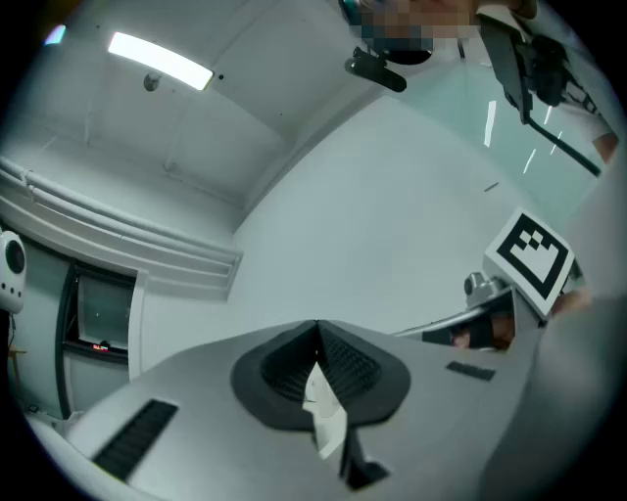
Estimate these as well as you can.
The spot at pixel (x=231, y=305) appears at a camera distance of 1.41m.
In camera coordinates, the spot at pixel (x=290, y=150) has a depth of 1.77m.
Along the camera's viewing axis, the spot at pixel (x=390, y=126) is 0.75m out.
Seen from the camera, the spot at pixel (x=183, y=266) lies at a depth of 1.30m.
The spot at pixel (x=316, y=297) is at a depth of 0.77m.
The picture puts the spot at pixel (x=197, y=294) at a depth of 1.31m.
The distance of the spot at pixel (x=197, y=294) from the spot at pixel (x=392, y=175) is about 1.99m.
The estimated depth of the spot at pixel (x=392, y=175) from the camera is 0.68m.
